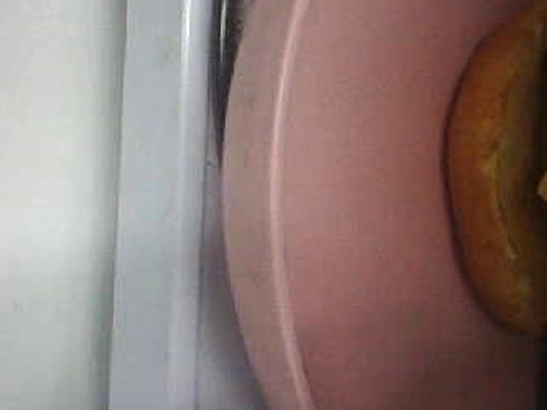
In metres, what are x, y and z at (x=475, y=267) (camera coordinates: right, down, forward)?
(0.056, 0.017, 0.231)

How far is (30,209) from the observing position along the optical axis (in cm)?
21.1

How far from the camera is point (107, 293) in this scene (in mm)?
228

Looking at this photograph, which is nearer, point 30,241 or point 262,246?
point 262,246

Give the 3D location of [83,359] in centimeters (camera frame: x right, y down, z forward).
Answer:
(-5.2, 4.2, 22.5)

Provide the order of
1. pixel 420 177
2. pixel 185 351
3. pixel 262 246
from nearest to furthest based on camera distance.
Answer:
pixel 262 246, pixel 185 351, pixel 420 177

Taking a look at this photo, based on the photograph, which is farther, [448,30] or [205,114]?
[448,30]

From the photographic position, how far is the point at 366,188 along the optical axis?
21.8 cm

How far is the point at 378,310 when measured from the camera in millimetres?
225

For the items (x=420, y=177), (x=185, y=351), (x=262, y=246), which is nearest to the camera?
(x=262, y=246)

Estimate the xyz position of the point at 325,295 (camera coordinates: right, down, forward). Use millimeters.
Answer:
(13, 23, 211)

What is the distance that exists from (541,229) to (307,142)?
6.7 centimetres

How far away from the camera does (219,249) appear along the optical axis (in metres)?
0.20

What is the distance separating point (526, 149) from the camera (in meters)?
0.22

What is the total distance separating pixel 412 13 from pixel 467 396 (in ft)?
0.37

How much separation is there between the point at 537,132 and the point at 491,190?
19mm

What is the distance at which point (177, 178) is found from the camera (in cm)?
18.8

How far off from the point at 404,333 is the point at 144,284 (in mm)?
78

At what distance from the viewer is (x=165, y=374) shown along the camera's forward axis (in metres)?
0.19

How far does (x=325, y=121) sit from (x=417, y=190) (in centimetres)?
4.0

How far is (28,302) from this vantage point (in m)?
0.21

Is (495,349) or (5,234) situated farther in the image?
(495,349)

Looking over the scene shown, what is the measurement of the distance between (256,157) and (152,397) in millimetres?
71
